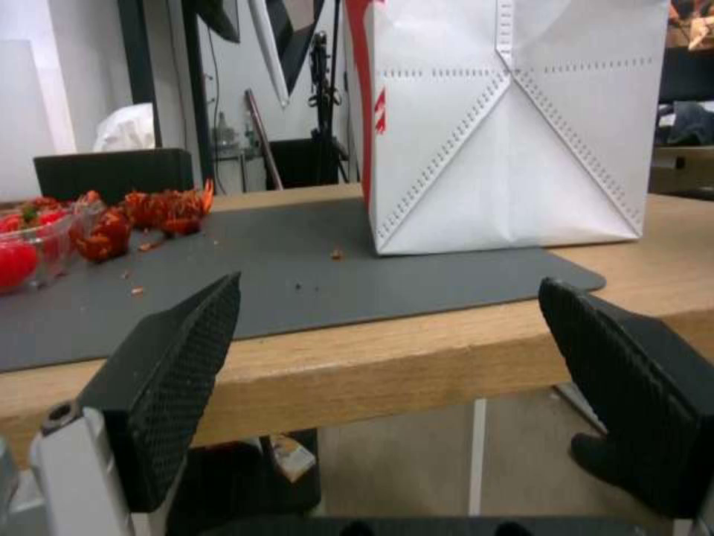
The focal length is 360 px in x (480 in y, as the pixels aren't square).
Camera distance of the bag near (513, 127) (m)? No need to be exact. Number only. 0.26
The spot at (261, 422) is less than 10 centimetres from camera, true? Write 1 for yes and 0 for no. 0
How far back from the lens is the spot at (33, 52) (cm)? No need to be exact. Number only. 64
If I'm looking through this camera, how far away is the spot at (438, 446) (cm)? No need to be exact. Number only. 137
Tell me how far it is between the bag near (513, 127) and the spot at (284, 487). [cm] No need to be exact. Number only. 112
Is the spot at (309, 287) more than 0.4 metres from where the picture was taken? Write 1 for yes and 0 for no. 0
